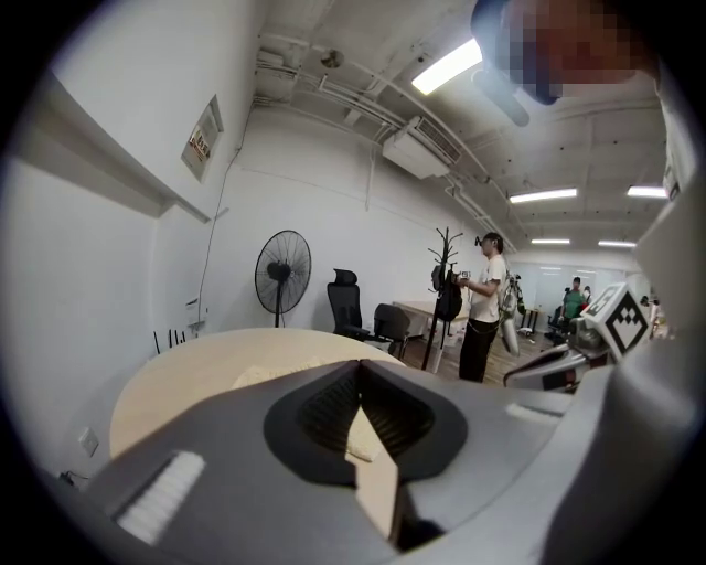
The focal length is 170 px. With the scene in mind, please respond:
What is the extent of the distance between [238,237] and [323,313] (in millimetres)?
1296

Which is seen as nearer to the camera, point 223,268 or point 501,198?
point 223,268

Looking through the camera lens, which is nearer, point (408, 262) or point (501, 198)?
point (408, 262)

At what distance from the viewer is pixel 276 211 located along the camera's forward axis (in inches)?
64.34

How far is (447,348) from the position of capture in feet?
8.455

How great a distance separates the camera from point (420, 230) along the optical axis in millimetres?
2694

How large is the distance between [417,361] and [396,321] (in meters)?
0.894

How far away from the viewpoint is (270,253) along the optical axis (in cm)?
124.4

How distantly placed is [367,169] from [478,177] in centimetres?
239.6

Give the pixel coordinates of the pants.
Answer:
[266, 376]

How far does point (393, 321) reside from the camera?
1.697 meters

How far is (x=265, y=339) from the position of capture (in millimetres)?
710

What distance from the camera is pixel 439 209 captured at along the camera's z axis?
2912 millimetres

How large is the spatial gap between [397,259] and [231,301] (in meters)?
2.258

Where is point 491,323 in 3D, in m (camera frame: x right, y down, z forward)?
(1.187, 0.385, 1.202)

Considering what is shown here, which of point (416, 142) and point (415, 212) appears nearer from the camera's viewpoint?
point (416, 142)

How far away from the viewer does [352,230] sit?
2.095 metres

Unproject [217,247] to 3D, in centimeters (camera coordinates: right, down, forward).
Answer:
(-139.5, -32.9, 136.9)
